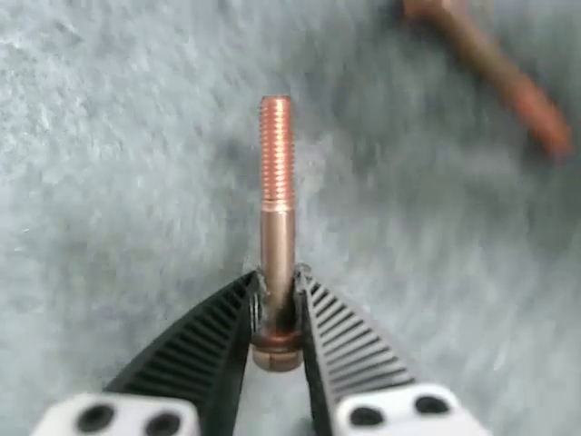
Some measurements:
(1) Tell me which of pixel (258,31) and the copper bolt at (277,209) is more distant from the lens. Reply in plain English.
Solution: The more distant is pixel (258,31).
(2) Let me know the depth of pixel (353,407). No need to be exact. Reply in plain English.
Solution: Estimated at 7 cm.
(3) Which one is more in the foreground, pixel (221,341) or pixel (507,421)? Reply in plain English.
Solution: Closer: pixel (221,341)
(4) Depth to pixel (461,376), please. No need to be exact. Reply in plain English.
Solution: I'd estimate 18 cm.
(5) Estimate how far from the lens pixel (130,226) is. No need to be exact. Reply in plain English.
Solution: Its depth is about 18 cm.
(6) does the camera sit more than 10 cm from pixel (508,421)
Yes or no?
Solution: Yes
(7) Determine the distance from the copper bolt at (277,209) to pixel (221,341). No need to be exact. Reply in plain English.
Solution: About 4 cm, straight-line.
